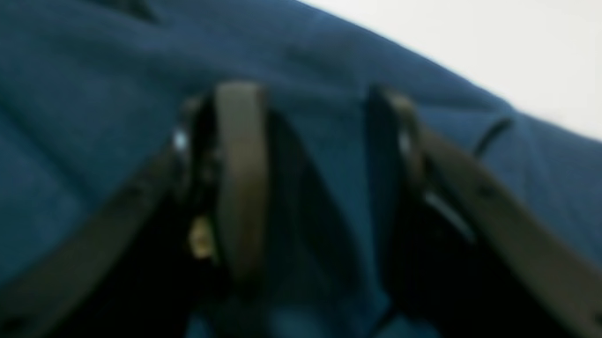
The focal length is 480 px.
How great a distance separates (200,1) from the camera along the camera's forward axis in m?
0.109

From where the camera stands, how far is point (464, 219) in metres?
0.074

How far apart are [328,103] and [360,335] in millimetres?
51

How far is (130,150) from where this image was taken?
110 millimetres

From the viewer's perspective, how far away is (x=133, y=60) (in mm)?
110

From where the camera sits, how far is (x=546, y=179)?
10.1cm

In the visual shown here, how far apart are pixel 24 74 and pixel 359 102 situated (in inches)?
3.00

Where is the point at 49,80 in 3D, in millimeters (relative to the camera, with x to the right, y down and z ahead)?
(-57, -20, 111)

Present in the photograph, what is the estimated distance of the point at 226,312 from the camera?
0.337ft

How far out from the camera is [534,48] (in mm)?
110

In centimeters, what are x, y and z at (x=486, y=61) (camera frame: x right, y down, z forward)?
(4.4, -2.5, 11.1)

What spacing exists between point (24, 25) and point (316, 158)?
0.074 meters

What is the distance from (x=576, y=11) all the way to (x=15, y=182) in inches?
5.33

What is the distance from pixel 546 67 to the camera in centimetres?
11.0

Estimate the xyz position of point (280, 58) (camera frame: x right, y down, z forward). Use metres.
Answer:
(-0.004, -0.025, 0.108)

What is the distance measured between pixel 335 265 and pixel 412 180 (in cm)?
3.0

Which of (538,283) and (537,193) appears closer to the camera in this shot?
(538,283)

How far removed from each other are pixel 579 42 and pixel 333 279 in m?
0.078

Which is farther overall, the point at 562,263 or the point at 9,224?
the point at 9,224

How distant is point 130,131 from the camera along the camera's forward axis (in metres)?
0.110

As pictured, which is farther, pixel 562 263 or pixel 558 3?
pixel 558 3
